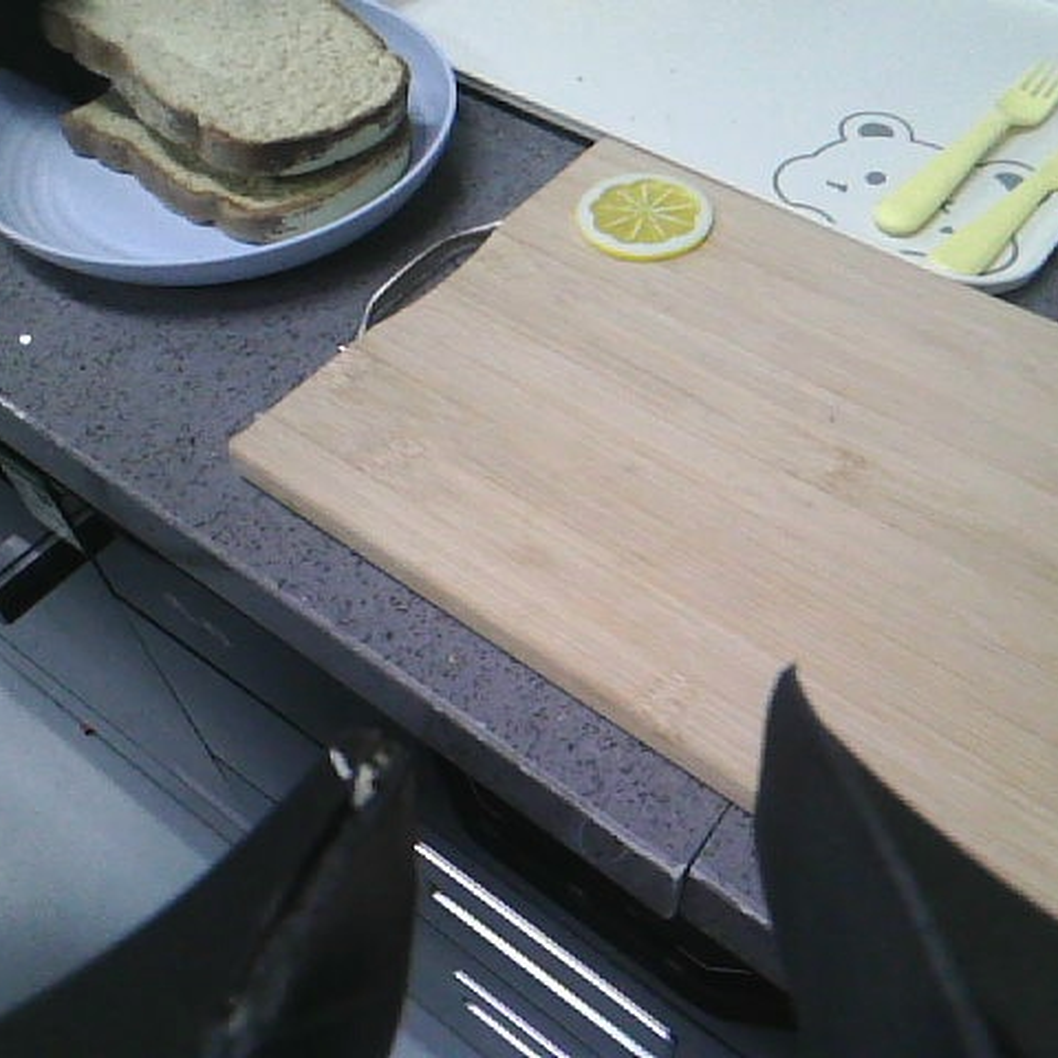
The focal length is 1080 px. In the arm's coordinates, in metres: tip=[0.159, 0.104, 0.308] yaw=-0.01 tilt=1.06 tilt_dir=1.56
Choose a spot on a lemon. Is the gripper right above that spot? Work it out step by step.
Lemon: pixel (635, 214)
Where the gripper would land: below the picture
Offset right in the picture ≈ 0.030 m
Offset up in the picture ≈ 0.342 m
Picture right, in the arm's axes = (cos(yaw), sin(yaw)) = (cos(-0.01), sin(-0.01)) = (1.000, -0.010)
Picture up, in the arm's axes = (-sin(yaw), cos(yaw)) = (0.010, 1.000)
Move = offset right · picture right + offset up · picture up = 0.030 · (1.000, -0.010) + 0.342 · (0.010, 1.000) = (0.033, 0.342) m
Goal = tip + move = (0.159, 0.104) + (0.033, 0.342) = (0.192, 0.446) m
Length of the move = √(0.033² + 0.342²) = 0.344 m
Lined up (within 0.02 m)? 0.344 ≥ 0.02, so no
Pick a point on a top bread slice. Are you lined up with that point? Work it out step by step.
Top bread slice: pixel (267, 87)
Where the gripper would land: below the picture
Offset right in the picture ≈ -0.126 m
Offset up in the picture ≈ 0.383 m
Picture right, in the arm's axes = (cos(yaw), sin(yaw)) = (cos(-0.01), sin(-0.01)) = (1.000, -0.010)
Picture up, in the arm's axes = (-sin(yaw), cos(yaw)) = (0.010, 1.000)
Move = offset right · picture right + offset up · picture up = -0.126 · (1.000, -0.010) + 0.383 · (0.010, 1.000) = (-0.122, 0.384) m
Goal = tip + move = (0.159, 0.104) + (-0.122, 0.384) = (0.037, 0.488) m
Length of the move = √((-0.122)² + 0.384²) = 0.403 m
Lined up (within 0.02 m)? 0.403 ≥ 0.02, so no
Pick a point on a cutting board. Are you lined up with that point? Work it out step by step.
Cutting board: pixel (732, 461)
Where the gripper would land: below the picture
Offset right in the picture ≈ 0.057 m
Offset up in the picture ≈ 0.208 m
Picture right, in the arm's axes = (cos(yaw), sin(yaw)) = (cos(-0.01), sin(-0.01)) = (1.000, -0.010)
Picture up, in the arm's axes = (-sin(yaw), cos(yaw)) = (0.010, 1.000)
Move = offset right · picture right + offset up · picture up = 0.057 · (1.000, -0.010) + 0.208 · (0.010, 1.000) = (0.059, 0.207) m
Goal = tip + move = (0.159, 0.104) + (0.059, 0.207) = (0.218, 0.311) m
Length of the move = √(0.059² + 0.207²) = 0.215 m
Lined up (within 0.02 m)? 0.215 ≥ 0.02, so no
